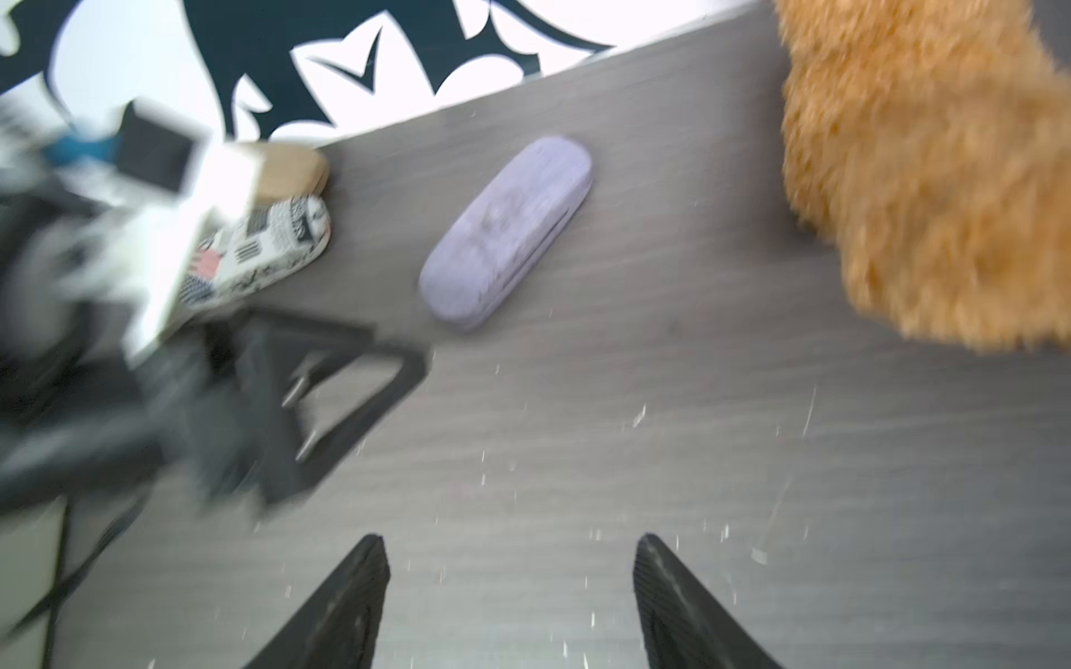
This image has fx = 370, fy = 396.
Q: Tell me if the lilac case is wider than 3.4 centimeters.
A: Yep
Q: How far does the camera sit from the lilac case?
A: The lilac case sits about 28.3 centimeters away.
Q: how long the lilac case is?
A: I'd say 17.3 centimeters.
